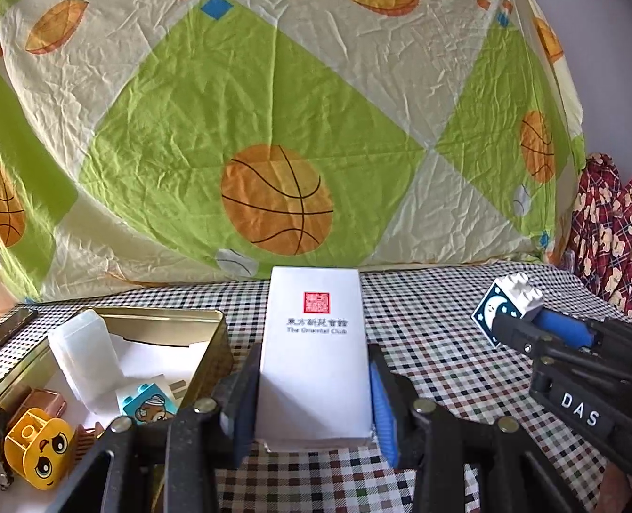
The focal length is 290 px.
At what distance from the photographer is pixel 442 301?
0.372 metres

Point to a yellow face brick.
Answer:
(43, 446)

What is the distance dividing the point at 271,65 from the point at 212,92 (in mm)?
87

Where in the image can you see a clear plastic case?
[83,362]

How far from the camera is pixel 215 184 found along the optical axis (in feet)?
1.183

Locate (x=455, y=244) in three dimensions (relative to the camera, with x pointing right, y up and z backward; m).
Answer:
(0.247, 0.024, -0.468)

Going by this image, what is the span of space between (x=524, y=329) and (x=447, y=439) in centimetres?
10.9

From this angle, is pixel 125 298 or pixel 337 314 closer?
pixel 337 314

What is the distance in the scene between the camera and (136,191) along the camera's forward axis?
0.340 m

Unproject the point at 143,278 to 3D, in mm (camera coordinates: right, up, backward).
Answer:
(-277, -31, -402)

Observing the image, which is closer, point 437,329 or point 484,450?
point 484,450

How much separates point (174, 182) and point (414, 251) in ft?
1.256

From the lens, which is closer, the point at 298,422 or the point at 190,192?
the point at 298,422

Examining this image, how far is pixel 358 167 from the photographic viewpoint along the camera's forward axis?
0.395m

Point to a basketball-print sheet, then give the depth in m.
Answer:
[276,145], 0.362 m

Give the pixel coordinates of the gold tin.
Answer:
(210,329)

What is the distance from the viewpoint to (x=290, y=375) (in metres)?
0.096

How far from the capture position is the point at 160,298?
0.388 m

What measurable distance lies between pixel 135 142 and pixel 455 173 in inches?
19.28

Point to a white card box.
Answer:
(315, 352)

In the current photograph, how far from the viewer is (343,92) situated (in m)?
0.358

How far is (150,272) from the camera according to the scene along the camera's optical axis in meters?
0.403

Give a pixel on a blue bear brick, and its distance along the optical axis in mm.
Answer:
(144,404), 141 mm
